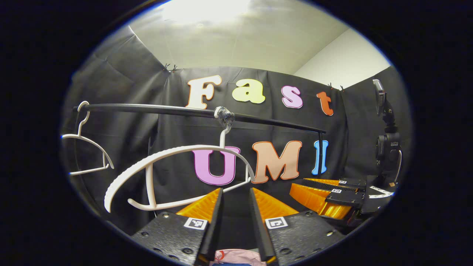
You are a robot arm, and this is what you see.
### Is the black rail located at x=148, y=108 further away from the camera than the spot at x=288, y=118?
No.

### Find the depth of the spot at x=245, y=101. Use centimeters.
61

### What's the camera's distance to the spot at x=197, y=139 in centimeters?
58

